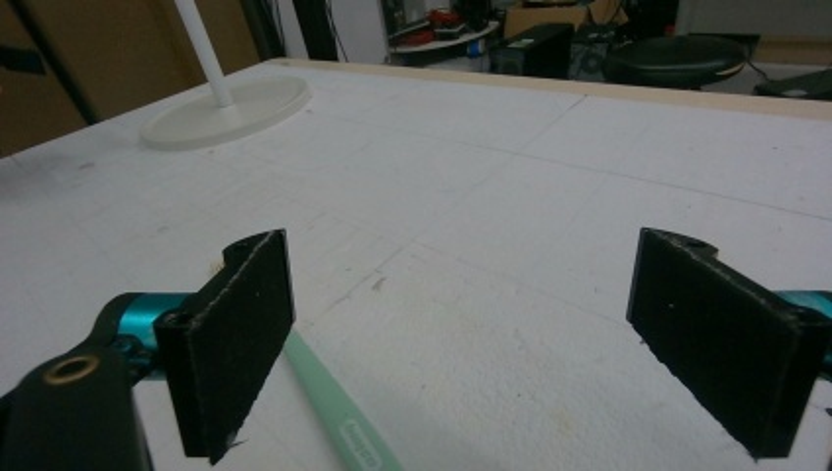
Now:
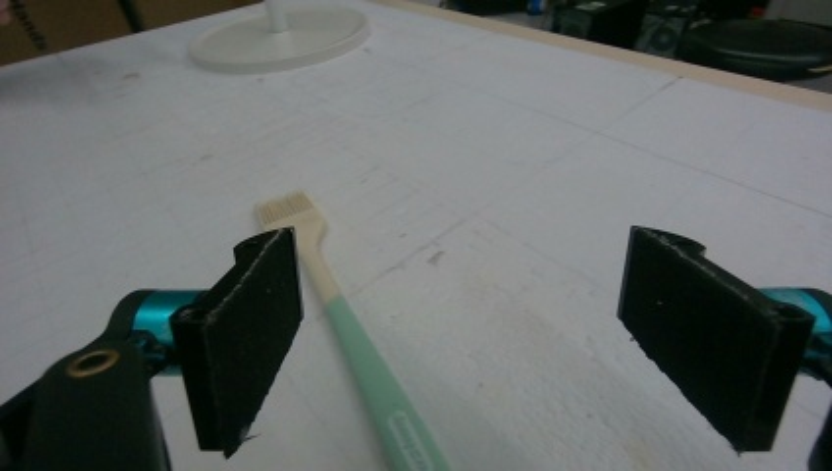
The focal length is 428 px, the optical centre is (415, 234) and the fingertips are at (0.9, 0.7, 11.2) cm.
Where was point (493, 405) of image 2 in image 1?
[435, 401]
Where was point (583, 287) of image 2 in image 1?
[510, 287]
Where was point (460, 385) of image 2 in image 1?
[405, 390]
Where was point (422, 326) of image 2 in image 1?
[370, 345]
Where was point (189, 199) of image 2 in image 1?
[148, 269]
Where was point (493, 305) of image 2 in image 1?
[432, 316]
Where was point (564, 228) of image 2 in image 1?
[491, 240]
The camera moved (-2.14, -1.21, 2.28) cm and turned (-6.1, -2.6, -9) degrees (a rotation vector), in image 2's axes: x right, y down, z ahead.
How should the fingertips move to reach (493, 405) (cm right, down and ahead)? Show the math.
Same point in image 1: (435, 401)
Lens distortion: small
Corrected for the turn = (435, 401) rotated by (6.1, 2.6, 9) degrees = (431, 353)
Disparity in x = 431 - 493 = -62 px
Pixels from centre = 431 - 415 = 16 px
Depth = (focal length * move right - pixels from centre * move ahead) / disparity = (428 * (-2.14) - 16 * 2.28) / (-62) = (-915.92 - 36.48) / (-62) = -952.4 / (-62) = 15.4 cm
Right of the camera = (x - centre x) * depth / focal length = (493 - 415) * 15.4 / 428 = 2.8 cm
Down from the camera = (y - centre y) * depth / focal length = (405 - 234) * 15.4 / 428 = 6.2 cm
Offset = (right, down, depth) - fingertips = (2.8, 6.2, 15.4) - (0.9, 0.7, 11.2) = (1.9, 5.5, 4.2) cm
Between the fingers? no
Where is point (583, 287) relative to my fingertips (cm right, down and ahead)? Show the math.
Same point in image 1: (510, 287)
Lens distortion: small
Corrected for the turn = (510, 287) rotated by (6.1, 2.6, 9) degrees = (524, 257)
Disparity in x = 524 - 583 = -59 px
Pixels from centre = 524 - 415 = 109 px
Depth = (focal length * move right - pixels from centre * move ahead) / disparity = (428 * (-2.14) - 109 * 2.28) / (-59) = (-915.92 - 248.52) / (-59) = -1164.44 / (-59) = 19.7 cm
Right of the camera = (x - centre x) * depth / focal length = (583 - 415) * 19.7 / 428 = 7.7 cm
Down from the camera = (y - centre y) * depth / focal length = (287 - 234) * 19.7 / 428 = 2.4 cm
Offset = (right, down, depth) - fingertips = (7.7, 2.4, 19.7) - (0.9, 0.7, 11.2) = (6.8, 1.7, 8.5) cm
Between the fingers? no
